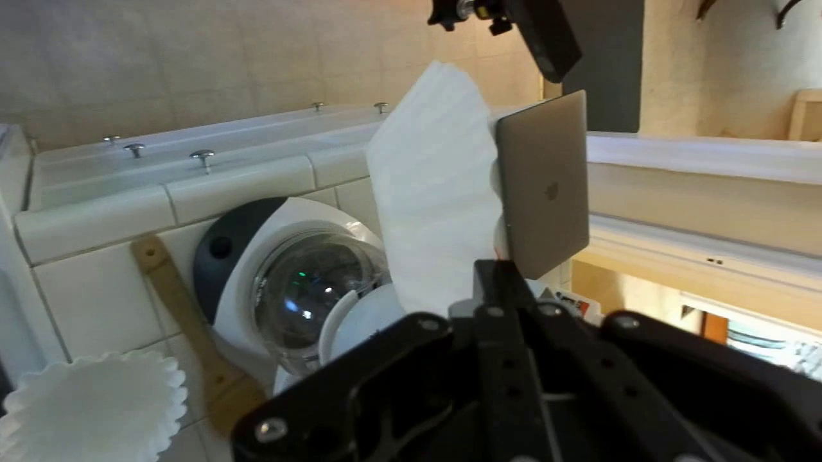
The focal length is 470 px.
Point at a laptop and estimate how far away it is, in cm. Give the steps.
Pixel: (541, 133)
Opposite edges: (540, 103), (545, 274)
Size in the image = sqrt((545 - 540)**2 + (274 - 103)**2) = 171 px
Physical size ~ 31.4 cm
Depth = focal length * physical size / size in the image = 470 * 31.4 / 171 = 86.3 cm
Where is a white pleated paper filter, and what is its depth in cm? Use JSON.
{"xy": [95, 409], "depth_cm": 46.6}
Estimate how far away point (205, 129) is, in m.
1.02
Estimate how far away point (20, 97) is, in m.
1.04
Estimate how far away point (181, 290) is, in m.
0.49
